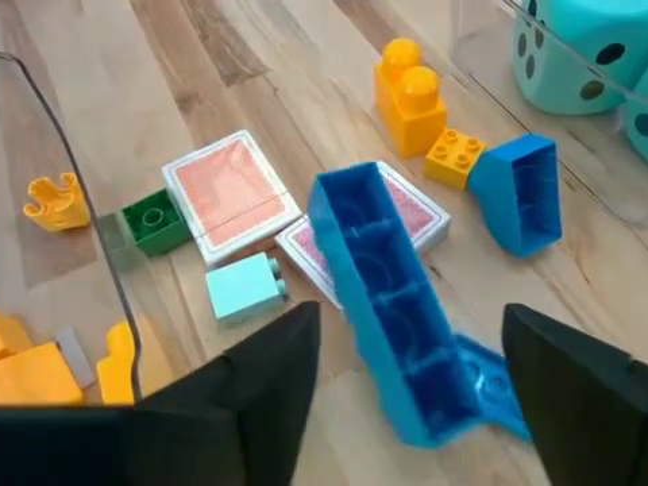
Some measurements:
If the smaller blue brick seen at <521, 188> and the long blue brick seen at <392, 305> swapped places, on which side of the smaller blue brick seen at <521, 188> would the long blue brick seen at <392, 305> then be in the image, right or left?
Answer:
right
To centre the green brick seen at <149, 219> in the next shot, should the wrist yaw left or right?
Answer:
left
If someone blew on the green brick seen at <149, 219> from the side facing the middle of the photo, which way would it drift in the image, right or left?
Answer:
left
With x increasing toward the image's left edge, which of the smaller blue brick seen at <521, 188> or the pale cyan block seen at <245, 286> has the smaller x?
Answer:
the smaller blue brick
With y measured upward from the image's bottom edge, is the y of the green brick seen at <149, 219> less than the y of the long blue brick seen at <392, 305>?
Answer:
no
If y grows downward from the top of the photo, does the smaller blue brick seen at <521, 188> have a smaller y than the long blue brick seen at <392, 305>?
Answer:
yes
